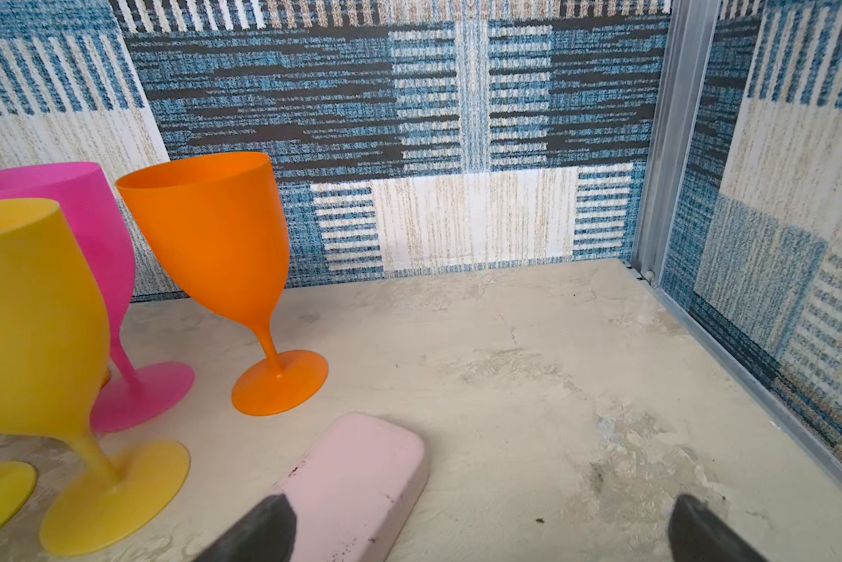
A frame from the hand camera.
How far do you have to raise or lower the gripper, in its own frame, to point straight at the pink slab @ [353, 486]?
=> 9.6 centimetres down
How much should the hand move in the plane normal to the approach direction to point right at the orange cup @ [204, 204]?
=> 15.8 centimetres left, 3.6 centimetres up
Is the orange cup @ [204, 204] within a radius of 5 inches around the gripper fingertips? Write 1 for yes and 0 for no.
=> 0
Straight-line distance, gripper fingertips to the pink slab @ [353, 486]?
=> 14.9 centimetres
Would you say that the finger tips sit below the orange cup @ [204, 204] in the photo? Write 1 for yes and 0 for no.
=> 1
